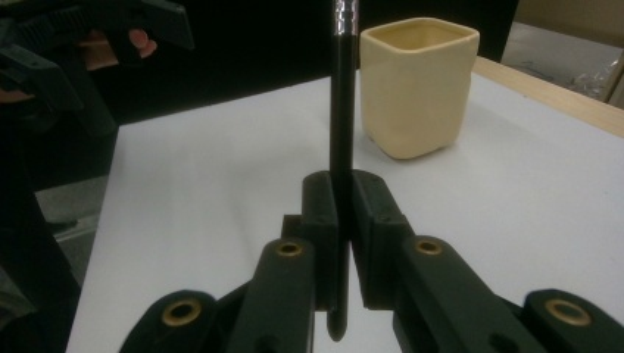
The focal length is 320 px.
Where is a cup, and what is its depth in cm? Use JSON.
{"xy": [440, 46], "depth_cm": 25.0}
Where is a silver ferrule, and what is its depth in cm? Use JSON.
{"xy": [349, 18], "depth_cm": 7.9}
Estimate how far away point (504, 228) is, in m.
0.243
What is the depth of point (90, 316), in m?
0.223
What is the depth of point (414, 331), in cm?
6.3
